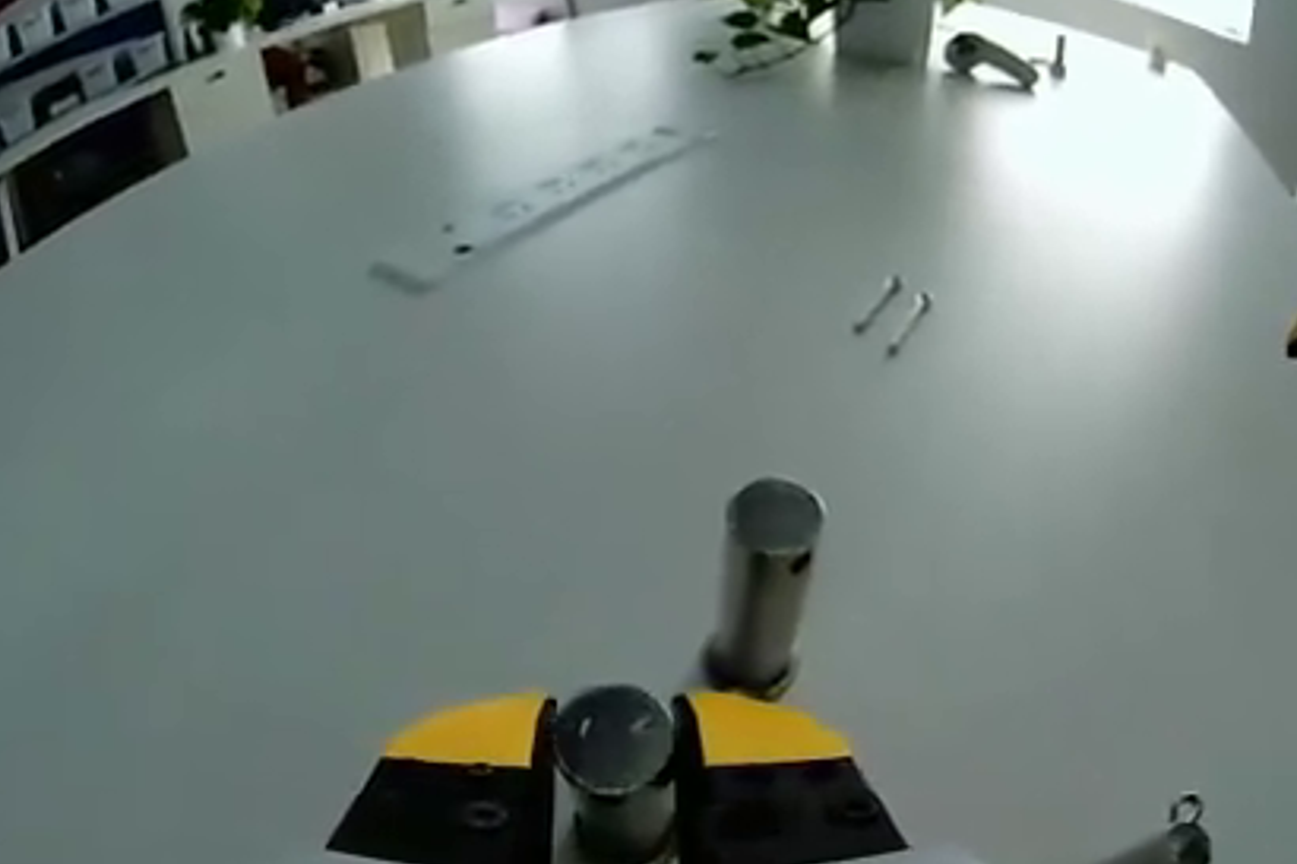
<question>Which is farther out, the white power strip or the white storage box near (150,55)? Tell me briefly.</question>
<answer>The white storage box, I'd say.</answer>
